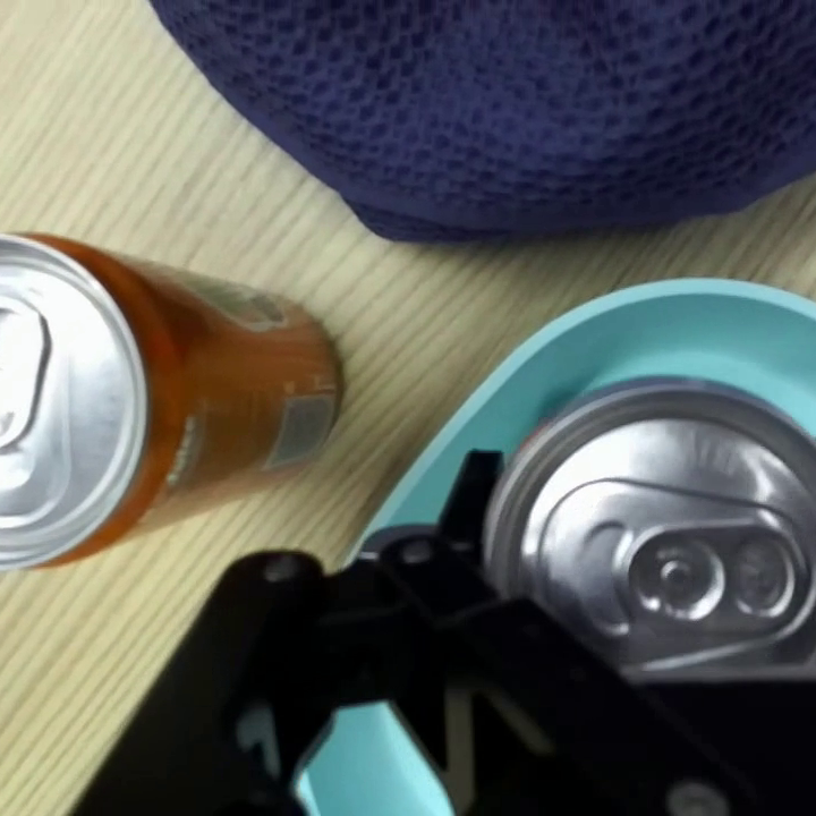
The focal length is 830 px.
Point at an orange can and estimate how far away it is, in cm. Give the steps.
Location: (83, 389)
Edges: (86, 245), (86, 555)
Apparent size = 555 - 245 = 310 px
Physical size: about 5.1 cm
Distance = focal length * physical size / apparent size = 830 * 5.1 / 310 = 13.7 cm
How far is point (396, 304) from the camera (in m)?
0.241
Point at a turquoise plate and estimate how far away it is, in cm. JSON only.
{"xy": [733, 332], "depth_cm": 22.1}
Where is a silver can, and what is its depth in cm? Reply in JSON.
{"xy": [678, 525], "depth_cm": 13.2}
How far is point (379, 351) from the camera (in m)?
0.241
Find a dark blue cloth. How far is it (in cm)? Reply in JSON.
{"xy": [496, 117], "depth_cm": 18.0}
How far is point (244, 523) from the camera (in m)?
0.245
